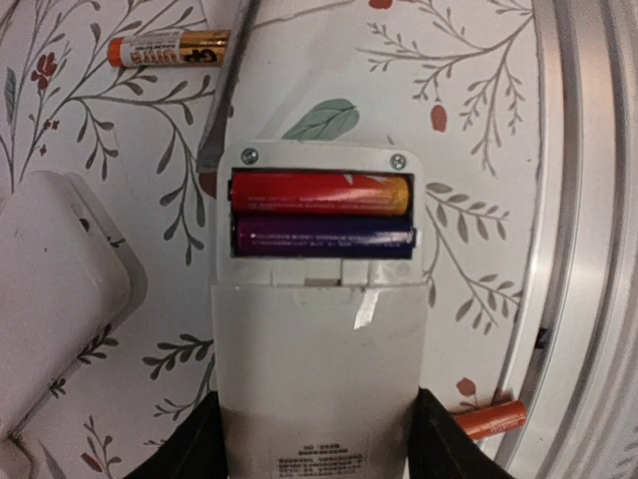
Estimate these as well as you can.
Q: i need the depth for pixel (356, 380)
A: Around 8 centimetres.
Q: What distance is pixel (459, 116) from the camera at?
A: The camera is 9 centimetres from pixel (459, 116).
Q: Checking: how far is pixel (374, 44) from my camera right now?
A: About 9 centimetres.
Q: depth from camera for pixel (221, 282)
A: That's 8 centimetres.
